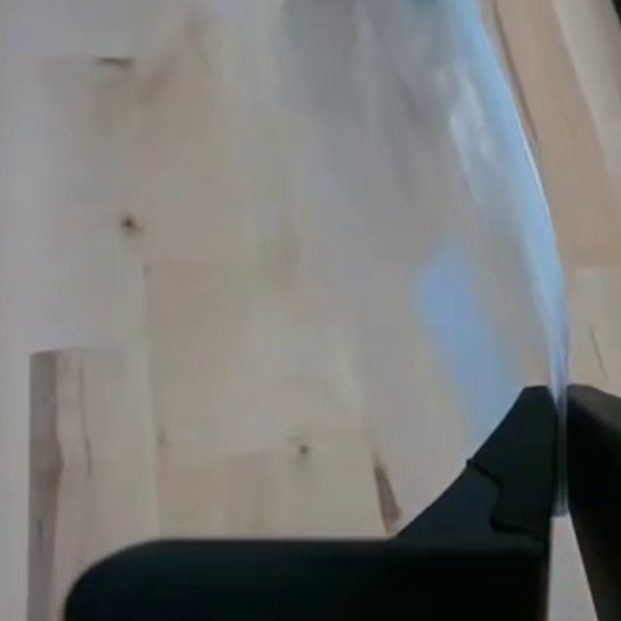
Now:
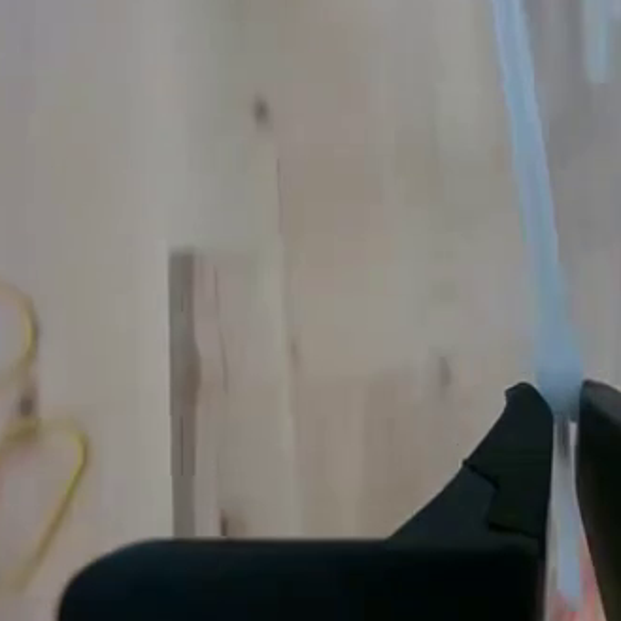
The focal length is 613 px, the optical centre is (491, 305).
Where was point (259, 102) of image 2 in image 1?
[126, 216]
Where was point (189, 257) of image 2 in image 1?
[53, 355]
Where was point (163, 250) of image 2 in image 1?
[25, 349]
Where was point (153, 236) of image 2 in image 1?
[15, 336]
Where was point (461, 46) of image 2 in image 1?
[314, 172]
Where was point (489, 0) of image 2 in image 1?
[338, 136]
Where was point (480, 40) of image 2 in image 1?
[330, 168]
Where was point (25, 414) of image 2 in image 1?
out of view
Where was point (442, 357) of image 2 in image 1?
[301, 436]
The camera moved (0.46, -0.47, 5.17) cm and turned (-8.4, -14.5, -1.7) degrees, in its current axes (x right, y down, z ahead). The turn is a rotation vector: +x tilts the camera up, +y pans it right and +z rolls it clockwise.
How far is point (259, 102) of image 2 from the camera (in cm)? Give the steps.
Same point in image 1: (126, 216)
Lens distortion: small
Without the rotation = (126, 216) rotated by (8.4, 14.5, 1.7) degrees = (308, 128)
Shift in x = 308 - 259 = 49 px
Pixels from centre = 308 - 491 = -183 px
Depth = (focal length * move right - pixels from centre * move ahead) / shift = (613 * 0.46 - (-183) * 5.17) / 49 = (281.98 - (-946.11)) / 49 = 1228.09 / 49 = 25.1 cm
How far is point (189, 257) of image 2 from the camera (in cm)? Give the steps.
Same point in image 1: (53, 355)
Lens distortion: small
Without the rotation = (53, 355) rotated by (8.4, 14.5, 1.7) degrees = (255, 255)
Shift in x = 255 - 189 = 66 px
Pixels from centre = 255 - 491 = -236 px
Depth = (focal length * move right - pixels from centre * move ahead) / shift = (613 * 0.46 - (-236) * 5.17) / 66 = (281.98 - (-1220.12)) / 66 = 1502.1 / 66 = 22.8 cm
